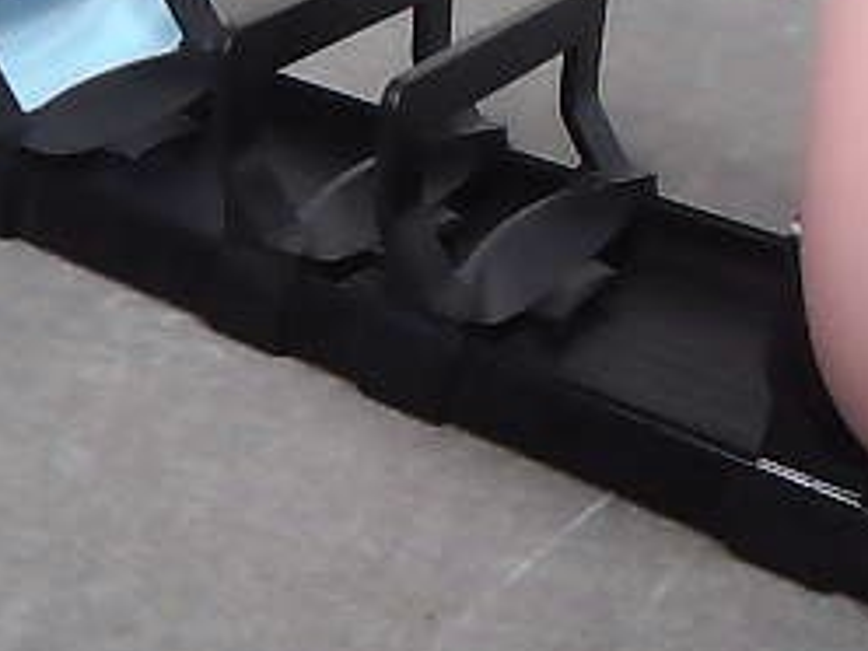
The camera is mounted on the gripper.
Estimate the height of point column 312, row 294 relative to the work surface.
About 2.0 cm.

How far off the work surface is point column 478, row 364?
About 1.8 cm.

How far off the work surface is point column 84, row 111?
About 2.0 cm.

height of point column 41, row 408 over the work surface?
About 0.0 cm.

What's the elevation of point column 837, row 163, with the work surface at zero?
About 10.4 cm.

